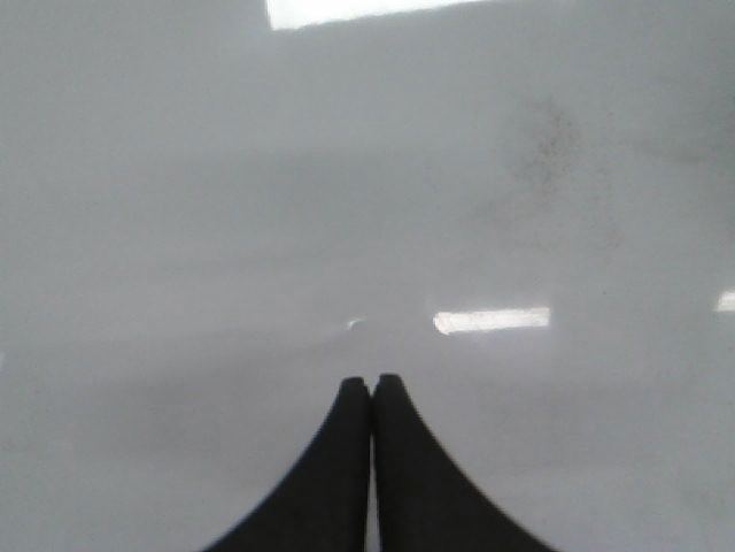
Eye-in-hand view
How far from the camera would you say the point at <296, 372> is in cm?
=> 19.0 cm
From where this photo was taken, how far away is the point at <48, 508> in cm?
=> 19.4 cm
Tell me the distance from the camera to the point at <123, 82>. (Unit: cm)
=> 19.1 cm
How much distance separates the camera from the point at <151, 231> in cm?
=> 19.1 cm
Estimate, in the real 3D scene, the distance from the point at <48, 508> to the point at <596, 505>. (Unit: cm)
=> 18.5 cm
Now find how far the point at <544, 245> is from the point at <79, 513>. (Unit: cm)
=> 18.2 cm
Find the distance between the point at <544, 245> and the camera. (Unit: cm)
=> 18.6 cm
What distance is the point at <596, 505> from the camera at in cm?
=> 18.7 cm
